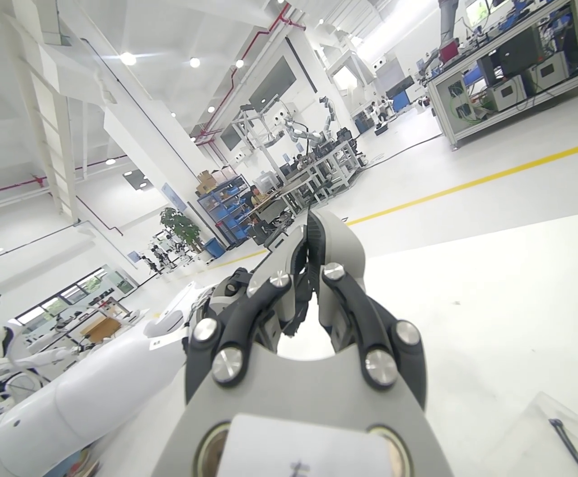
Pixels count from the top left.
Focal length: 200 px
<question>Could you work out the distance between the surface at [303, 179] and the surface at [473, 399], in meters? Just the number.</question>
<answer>4.11</answer>
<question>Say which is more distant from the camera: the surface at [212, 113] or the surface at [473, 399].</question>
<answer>surface at [212, 113]</answer>
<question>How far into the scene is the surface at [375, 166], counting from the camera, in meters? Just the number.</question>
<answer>4.21</answer>
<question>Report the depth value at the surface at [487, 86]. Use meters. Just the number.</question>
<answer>2.37</answer>
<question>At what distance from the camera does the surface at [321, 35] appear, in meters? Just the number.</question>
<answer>5.92</answer>
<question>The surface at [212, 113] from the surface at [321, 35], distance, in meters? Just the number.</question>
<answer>4.20</answer>
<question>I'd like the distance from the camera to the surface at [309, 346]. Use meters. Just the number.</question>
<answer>0.46</answer>
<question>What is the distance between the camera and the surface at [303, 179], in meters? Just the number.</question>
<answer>4.19</answer>
